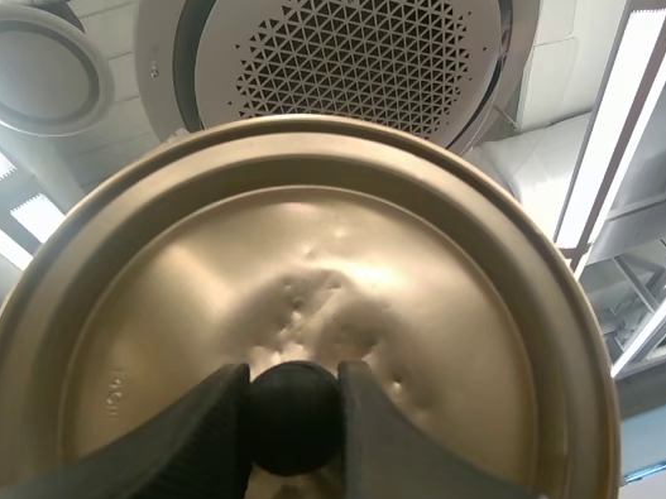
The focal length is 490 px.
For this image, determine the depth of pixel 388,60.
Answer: Approximately 119.9 cm.
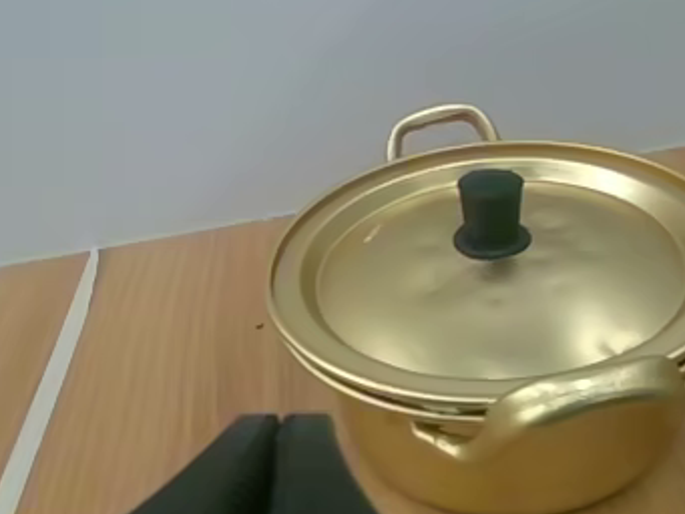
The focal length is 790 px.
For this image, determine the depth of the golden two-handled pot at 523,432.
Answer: Approximately 19.5 cm.
